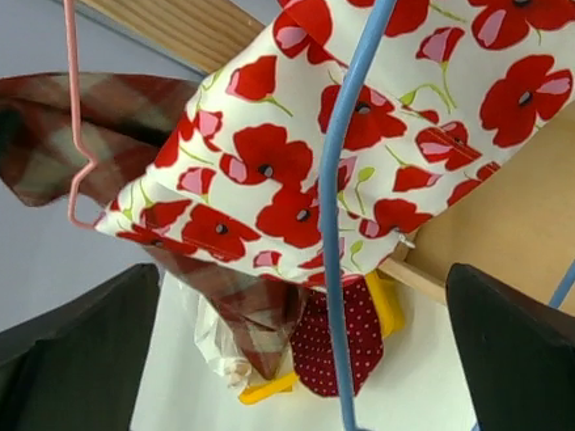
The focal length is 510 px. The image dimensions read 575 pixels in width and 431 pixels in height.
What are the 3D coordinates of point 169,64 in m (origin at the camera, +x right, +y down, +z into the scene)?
(-0.226, -0.290, 0.988)

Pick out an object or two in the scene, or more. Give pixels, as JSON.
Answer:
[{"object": "blue hanger", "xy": [330, 215]}]

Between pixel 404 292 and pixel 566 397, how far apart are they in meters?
0.529

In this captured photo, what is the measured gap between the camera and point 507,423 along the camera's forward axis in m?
0.105

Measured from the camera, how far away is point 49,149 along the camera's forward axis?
45.9cm

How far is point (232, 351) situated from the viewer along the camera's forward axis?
2.246 ft

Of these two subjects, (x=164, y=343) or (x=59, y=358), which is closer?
(x=59, y=358)

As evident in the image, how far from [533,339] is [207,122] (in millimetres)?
248

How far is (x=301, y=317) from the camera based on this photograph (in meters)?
0.611

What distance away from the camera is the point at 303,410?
0.664 m

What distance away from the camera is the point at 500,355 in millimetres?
108

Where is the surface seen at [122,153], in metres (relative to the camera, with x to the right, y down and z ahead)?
(-0.129, -0.048, 0.406)

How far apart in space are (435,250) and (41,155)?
1.367ft

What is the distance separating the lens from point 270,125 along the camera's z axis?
30.6 cm

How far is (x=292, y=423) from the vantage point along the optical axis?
2.195 feet

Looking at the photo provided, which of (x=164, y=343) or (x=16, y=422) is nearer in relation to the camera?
(x=16, y=422)

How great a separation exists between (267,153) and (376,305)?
0.959 ft

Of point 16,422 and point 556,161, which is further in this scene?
point 556,161
